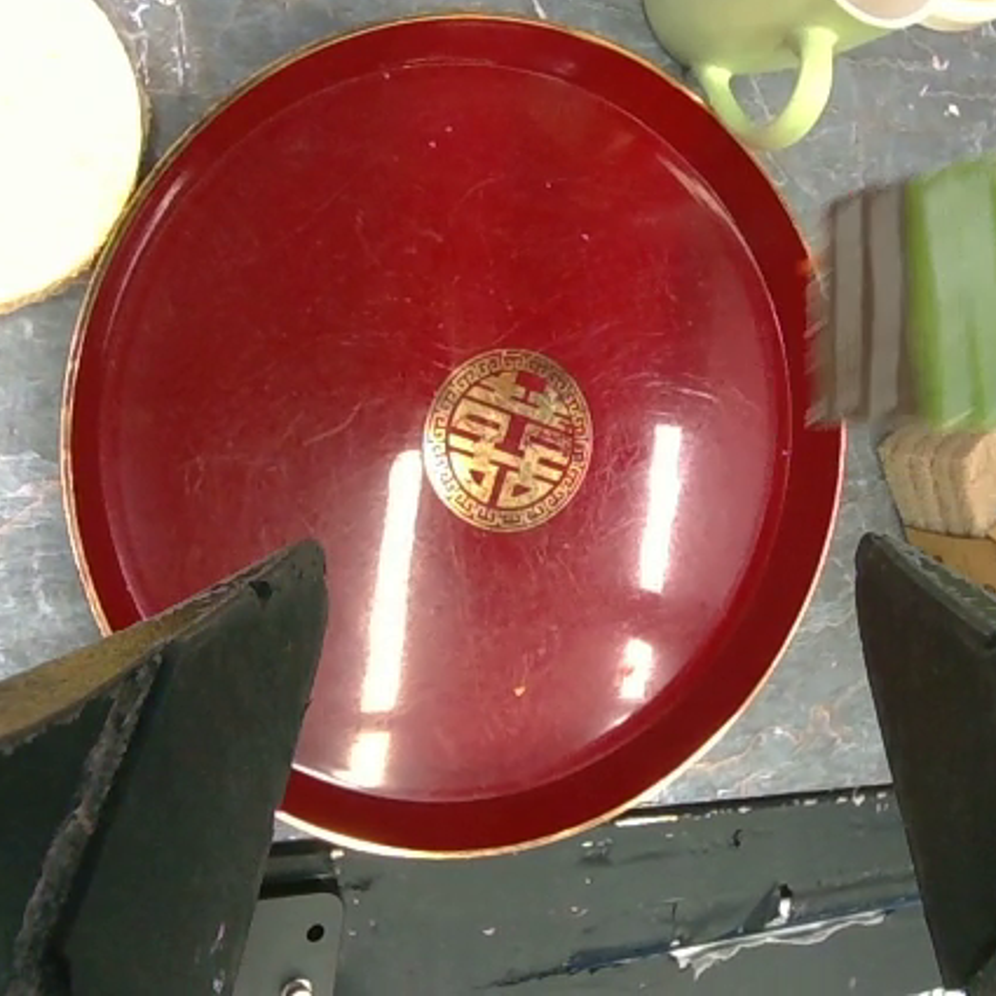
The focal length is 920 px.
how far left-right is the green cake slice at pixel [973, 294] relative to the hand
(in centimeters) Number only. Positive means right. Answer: +9.3
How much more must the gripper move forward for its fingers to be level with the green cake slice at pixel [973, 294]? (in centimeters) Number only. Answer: 8.9
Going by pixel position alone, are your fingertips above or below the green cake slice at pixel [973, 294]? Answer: below
